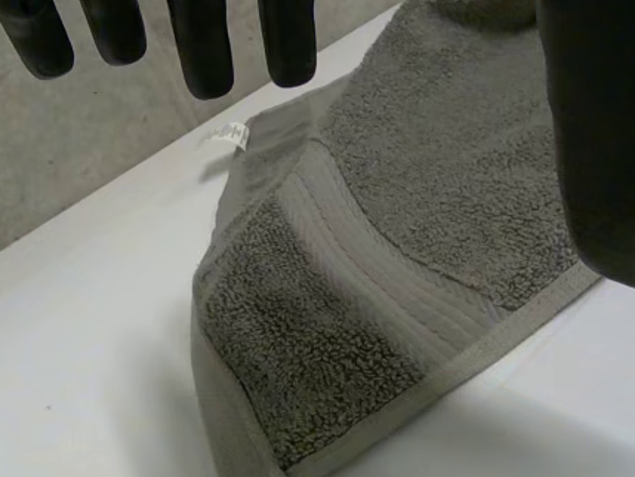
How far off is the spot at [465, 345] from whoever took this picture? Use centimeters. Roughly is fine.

18 cm

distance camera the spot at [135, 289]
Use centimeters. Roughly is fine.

34 cm

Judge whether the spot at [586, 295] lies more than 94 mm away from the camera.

Yes

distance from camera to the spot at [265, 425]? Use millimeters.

181 mm

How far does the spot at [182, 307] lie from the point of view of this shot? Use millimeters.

290 mm

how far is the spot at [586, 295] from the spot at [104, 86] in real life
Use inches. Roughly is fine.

22 in

